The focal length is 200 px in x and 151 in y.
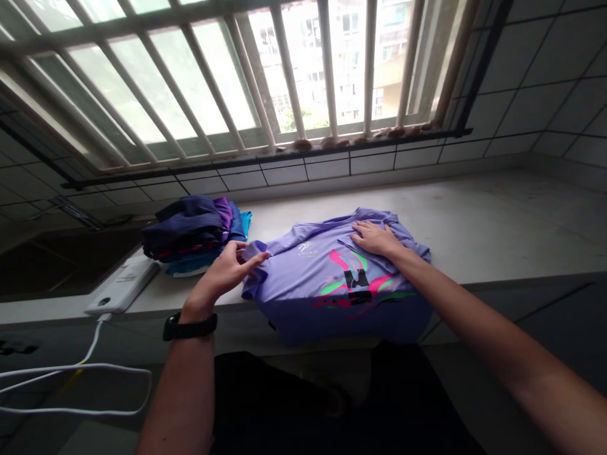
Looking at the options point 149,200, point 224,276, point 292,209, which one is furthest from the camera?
point 149,200

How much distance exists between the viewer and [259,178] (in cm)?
71.4

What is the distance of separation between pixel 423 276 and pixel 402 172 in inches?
21.86

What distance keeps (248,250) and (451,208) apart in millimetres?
536

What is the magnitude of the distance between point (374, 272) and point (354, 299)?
0.251 feet

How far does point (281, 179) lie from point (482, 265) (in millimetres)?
636

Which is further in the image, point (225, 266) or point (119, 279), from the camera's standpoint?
point (119, 279)

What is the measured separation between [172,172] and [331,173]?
539 mm

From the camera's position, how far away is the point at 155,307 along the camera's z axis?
381mm

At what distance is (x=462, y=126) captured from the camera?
583mm

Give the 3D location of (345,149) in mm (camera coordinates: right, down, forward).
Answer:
(133, -328, 639)

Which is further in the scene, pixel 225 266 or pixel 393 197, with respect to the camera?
pixel 393 197

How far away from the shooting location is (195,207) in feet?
1.548

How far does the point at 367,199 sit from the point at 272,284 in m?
0.465

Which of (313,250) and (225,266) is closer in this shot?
(225,266)

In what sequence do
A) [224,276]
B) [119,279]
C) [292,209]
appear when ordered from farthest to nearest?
[292,209] > [119,279] > [224,276]

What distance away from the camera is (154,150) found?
0.693 metres

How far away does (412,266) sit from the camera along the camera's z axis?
322mm

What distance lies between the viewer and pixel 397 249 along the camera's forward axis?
0.367m

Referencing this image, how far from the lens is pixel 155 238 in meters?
0.413

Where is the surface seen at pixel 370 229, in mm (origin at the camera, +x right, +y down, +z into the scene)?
(151, 7, 444)

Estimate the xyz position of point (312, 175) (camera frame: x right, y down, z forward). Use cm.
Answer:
(3.2, -23.9, 70.4)

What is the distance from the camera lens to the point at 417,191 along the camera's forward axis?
2.052ft
